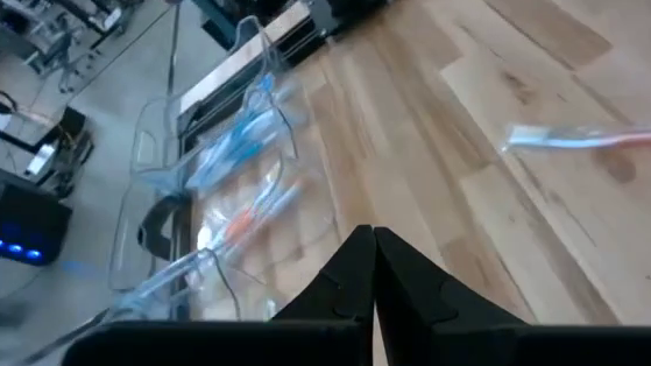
1. Estimate the distance between the camera and point [563, 220].
[A] 66 millimetres
[B] 137 millimetres
[C] 286 millimetres
[C]
2. Report the point-to-point distance between point [444, 357] and point [624, 274].
[A] 561 millimetres
[B] 274 millimetres
[B]
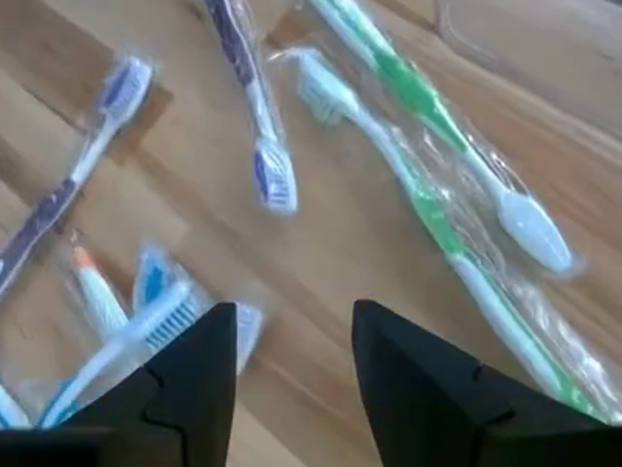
3. Estimate the distance between the camera and point [346, 301].
[A] 203 millimetres
[B] 54 millimetres
[C] 84 millimetres
[D] 131 millimetres
[A]
4. Report the point-to-point distance between point [16, 114] and point [276, 387].
[A] 128 millimetres
[B] 291 millimetres
[C] 193 millimetres
[D] 85 millimetres
[C]
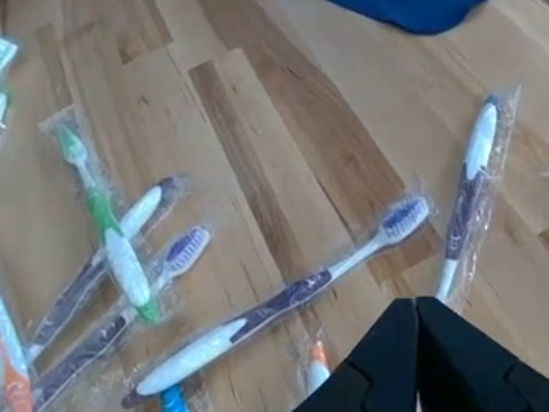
5. Estimate the distance between the camera and point [308, 297].
[A] 266 millimetres
[B] 151 millimetres
[C] 469 millimetres
[A]
6. Report the point-to-point distance between point [229, 122] and point [251, 55].
[A] 234 millimetres
[B] 67 millimetres
[C] 125 millimetres
[D] 440 millimetres
[B]
